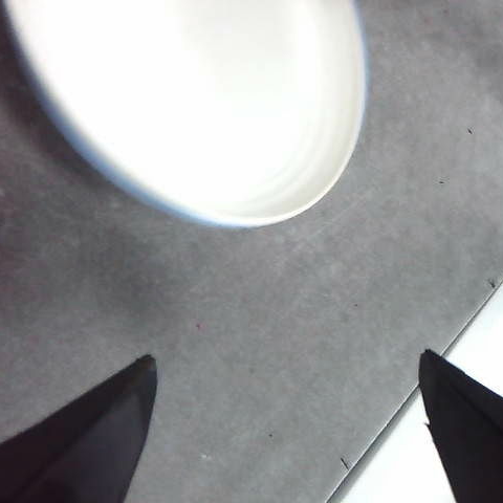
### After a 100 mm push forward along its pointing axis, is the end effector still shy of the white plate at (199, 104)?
yes

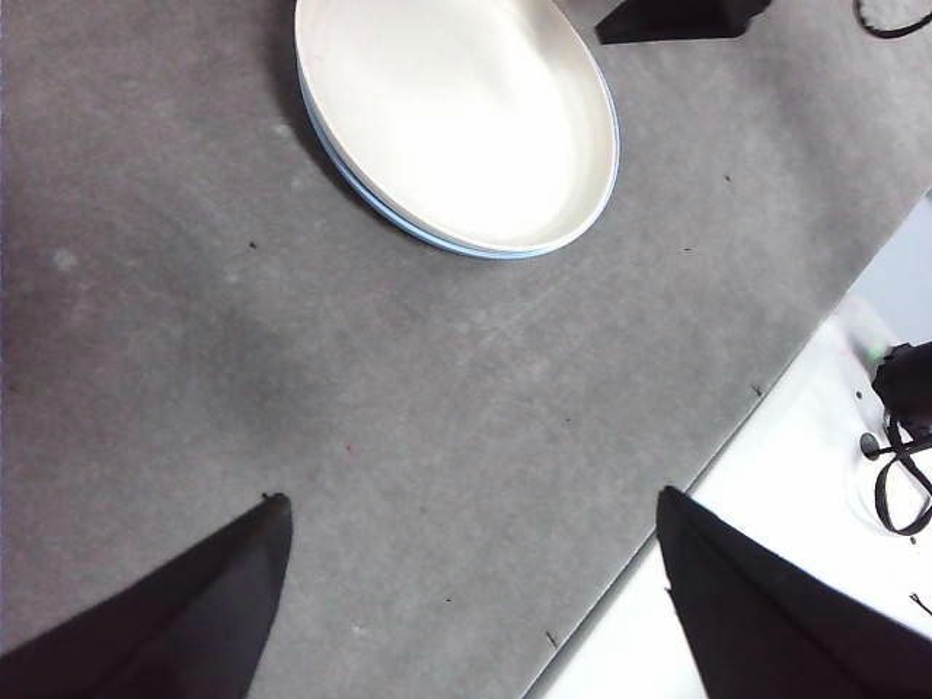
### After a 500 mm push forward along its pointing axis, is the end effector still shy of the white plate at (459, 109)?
no

